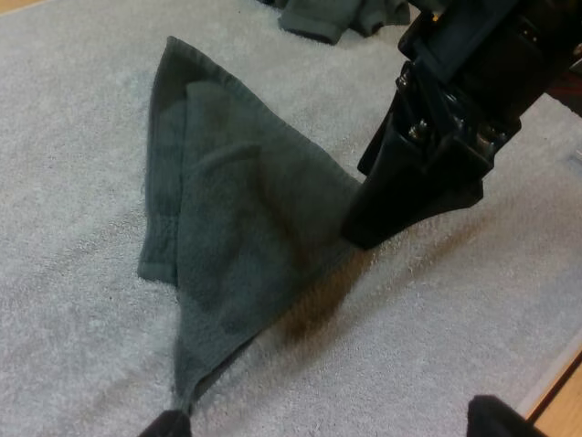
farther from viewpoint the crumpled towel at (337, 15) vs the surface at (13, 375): the crumpled towel at (337, 15)
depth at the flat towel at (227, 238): 45.2 cm
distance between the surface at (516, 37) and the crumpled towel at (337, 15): 42.7 cm
